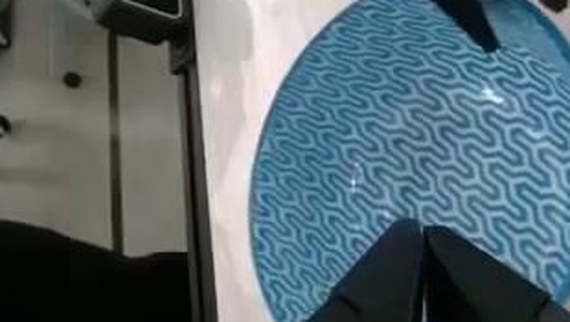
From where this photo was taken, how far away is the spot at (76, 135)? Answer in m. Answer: 3.008 meters.
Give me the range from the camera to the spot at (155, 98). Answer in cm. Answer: 253.9 centimeters.
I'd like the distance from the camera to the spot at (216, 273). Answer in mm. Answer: 322 millimeters.
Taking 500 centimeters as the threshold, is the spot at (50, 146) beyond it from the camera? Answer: No.
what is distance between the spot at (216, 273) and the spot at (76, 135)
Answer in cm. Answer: 285.7 centimeters.
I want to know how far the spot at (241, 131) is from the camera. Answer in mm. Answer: 328 millimeters.
